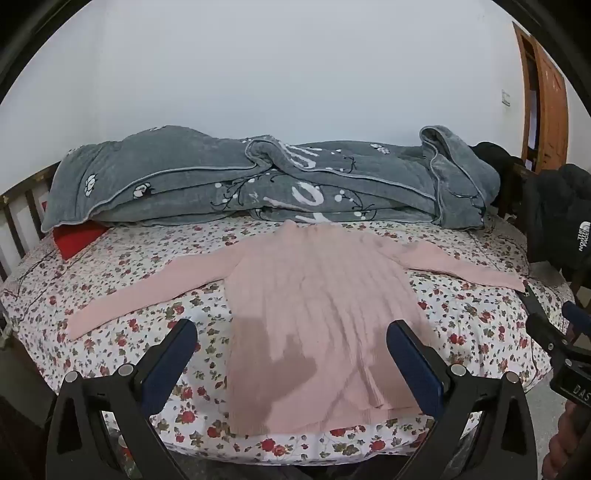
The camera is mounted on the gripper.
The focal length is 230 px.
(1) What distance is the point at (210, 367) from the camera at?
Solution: 0.283 metres
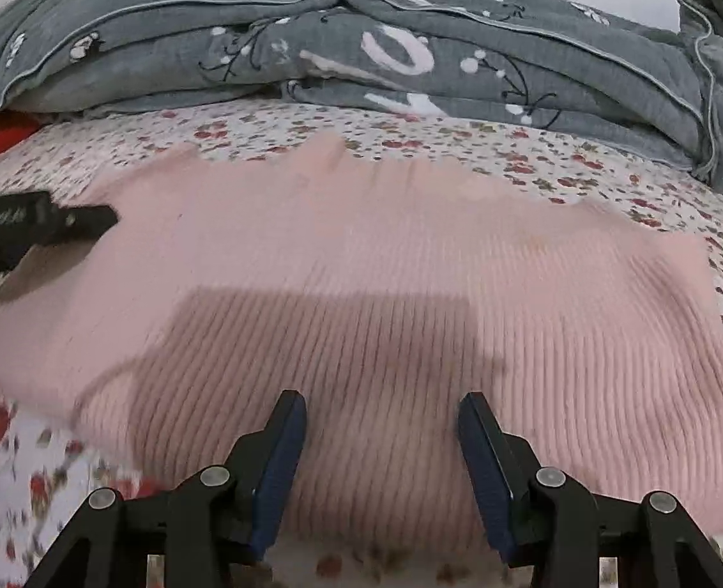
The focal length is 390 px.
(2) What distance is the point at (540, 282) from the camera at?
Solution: 0.149 metres
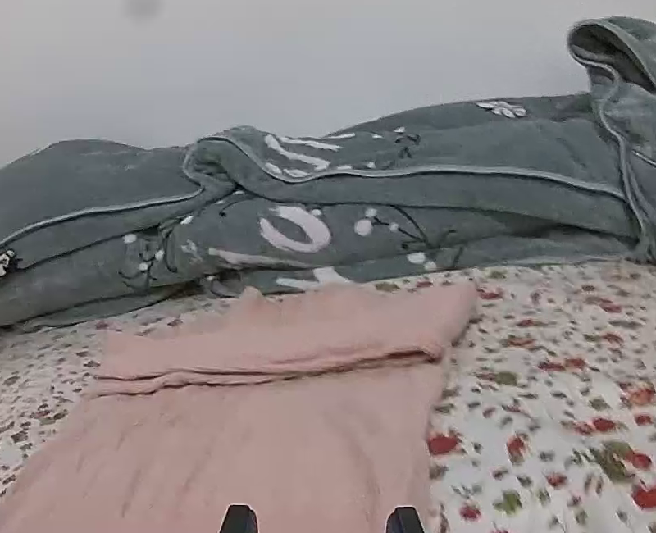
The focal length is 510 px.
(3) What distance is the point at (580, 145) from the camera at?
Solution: 0.610 metres
